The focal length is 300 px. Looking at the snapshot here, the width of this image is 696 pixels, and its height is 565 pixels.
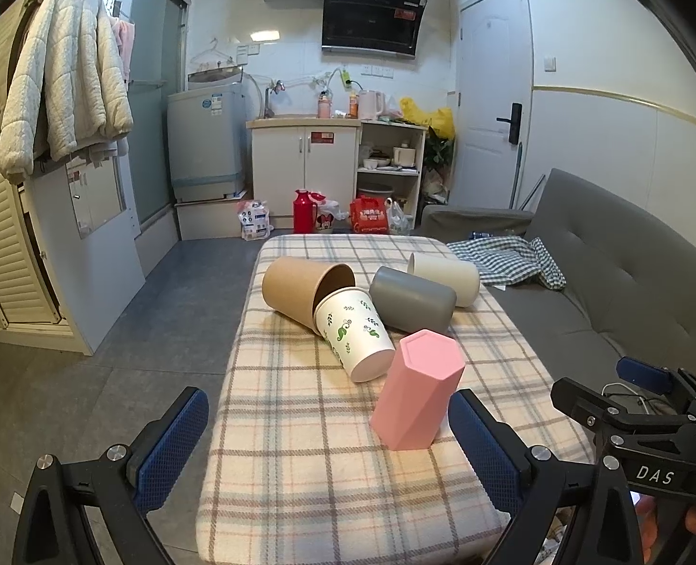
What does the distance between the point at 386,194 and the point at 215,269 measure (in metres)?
1.280

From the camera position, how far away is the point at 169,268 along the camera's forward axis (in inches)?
59.36

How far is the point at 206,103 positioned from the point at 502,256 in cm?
181.4

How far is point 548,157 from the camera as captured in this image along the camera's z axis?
1.095 meters

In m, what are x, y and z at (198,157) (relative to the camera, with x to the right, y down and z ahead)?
(-0.952, -0.836, 1.621)

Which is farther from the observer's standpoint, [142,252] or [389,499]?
[142,252]

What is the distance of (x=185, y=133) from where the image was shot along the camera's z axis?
151.6cm

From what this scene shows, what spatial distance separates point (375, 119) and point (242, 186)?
1.028 metres

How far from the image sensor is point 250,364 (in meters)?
0.300

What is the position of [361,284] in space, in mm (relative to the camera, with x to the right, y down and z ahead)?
(22, 3, 464)

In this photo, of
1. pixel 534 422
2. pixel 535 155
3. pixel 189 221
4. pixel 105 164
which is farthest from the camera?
pixel 189 221

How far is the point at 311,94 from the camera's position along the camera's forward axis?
1924 millimetres

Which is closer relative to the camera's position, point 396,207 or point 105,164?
point 105,164

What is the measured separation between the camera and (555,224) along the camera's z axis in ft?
3.241

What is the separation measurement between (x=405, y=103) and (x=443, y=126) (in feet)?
1.156

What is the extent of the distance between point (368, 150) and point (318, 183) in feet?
1.552

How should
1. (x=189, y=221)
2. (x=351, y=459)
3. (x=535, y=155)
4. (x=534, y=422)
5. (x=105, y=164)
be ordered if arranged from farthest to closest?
(x=189, y=221)
(x=535, y=155)
(x=105, y=164)
(x=534, y=422)
(x=351, y=459)

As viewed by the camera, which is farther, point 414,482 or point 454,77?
point 454,77

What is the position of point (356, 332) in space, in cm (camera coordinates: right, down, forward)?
(0.8, 4.8, 28.0)

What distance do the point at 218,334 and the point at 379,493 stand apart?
1.040 meters

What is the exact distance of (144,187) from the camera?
1375 millimetres

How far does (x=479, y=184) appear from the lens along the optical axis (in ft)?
5.816

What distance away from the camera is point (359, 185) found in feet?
6.743
